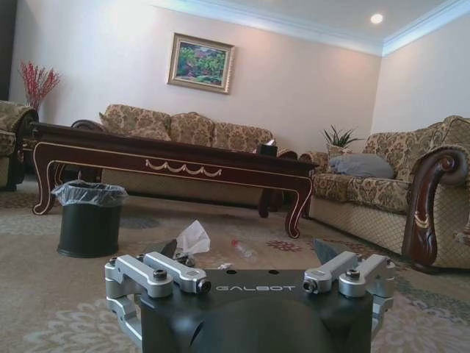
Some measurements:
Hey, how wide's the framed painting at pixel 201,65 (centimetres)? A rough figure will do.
81 cm
